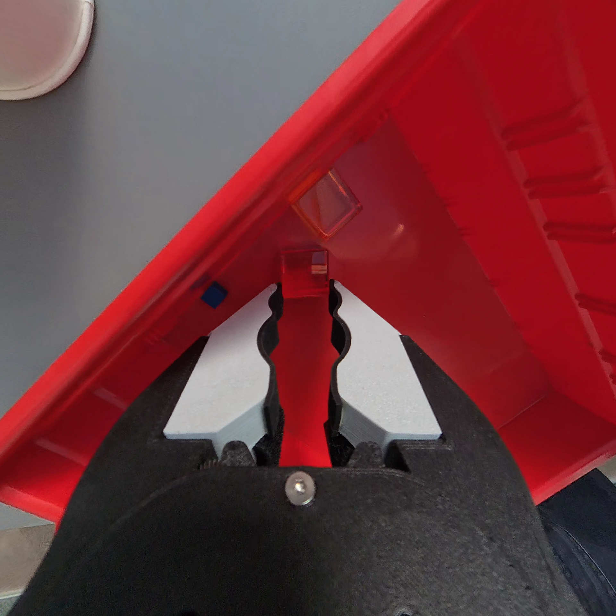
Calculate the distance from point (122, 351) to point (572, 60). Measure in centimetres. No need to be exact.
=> ~16cm
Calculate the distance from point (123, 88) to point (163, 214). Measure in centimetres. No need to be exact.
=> ~6cm
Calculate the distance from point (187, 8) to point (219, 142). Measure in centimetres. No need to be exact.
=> ~5cm
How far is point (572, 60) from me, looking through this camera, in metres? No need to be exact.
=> About 0.07m from the camera.
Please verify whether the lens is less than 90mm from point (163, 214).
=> no
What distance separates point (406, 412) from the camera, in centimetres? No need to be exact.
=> Close to 7cm.
